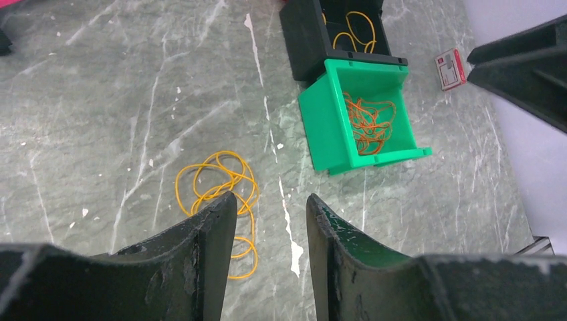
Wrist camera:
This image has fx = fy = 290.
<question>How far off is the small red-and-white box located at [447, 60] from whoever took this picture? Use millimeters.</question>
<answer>Looks like 549 mm.</answer>
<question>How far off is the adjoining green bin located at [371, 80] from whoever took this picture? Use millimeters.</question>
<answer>Looks like 372 mm.</answer>
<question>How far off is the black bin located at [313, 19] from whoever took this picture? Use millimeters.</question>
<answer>Looks like 320 mm.</answer>
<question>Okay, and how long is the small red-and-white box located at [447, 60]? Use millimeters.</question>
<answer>Around 72 mm long.</answer>
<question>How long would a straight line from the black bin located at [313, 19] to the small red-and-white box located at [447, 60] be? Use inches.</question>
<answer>14.4 in</answer>
